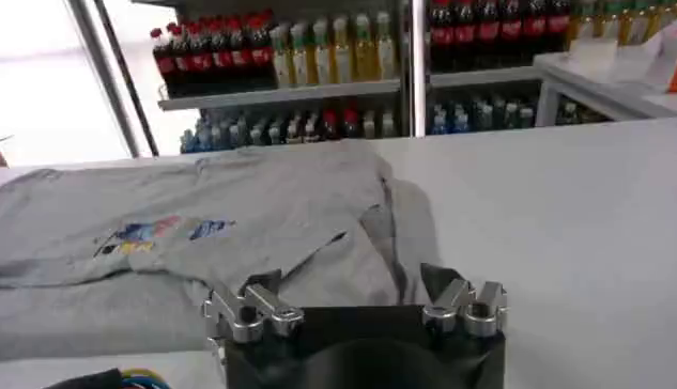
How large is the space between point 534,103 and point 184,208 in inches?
50.12

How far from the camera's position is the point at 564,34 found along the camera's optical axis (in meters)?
1.12

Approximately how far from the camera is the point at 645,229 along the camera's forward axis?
0.29 metres

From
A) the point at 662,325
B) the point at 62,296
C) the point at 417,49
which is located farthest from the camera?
the point at 417,49

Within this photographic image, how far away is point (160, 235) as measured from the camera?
1.211 feet

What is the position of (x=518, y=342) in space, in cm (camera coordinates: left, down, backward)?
(-11.1, 9.1, -21.3)

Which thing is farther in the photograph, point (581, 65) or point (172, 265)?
point (581, 65)

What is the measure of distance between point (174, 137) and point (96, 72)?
0.50 meters

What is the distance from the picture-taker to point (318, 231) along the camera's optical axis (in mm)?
325

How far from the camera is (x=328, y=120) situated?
130.1 centimetres

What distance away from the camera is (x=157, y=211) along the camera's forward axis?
0.42 m

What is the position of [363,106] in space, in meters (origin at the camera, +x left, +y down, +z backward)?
(-0.099, -0.352, -1.426)

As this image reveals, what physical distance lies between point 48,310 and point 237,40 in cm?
113.2

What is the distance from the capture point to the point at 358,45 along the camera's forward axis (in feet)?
3.90

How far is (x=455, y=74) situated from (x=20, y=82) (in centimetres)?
238.5

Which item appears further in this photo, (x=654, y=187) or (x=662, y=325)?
(x=654, y=187)

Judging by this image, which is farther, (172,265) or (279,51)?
(279,51)

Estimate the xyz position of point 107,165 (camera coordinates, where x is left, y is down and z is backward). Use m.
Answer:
(0.384, -0.049, -0.591)

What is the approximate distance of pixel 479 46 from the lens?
45.74 inches

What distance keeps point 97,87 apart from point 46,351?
2210 millimetres

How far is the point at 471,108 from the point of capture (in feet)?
4.29

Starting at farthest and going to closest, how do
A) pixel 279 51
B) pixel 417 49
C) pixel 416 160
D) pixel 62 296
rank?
pixel 279 51, pixel 417 49, pixel 416 160, pixel 62 296

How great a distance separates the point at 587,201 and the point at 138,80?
216.9 centimetres
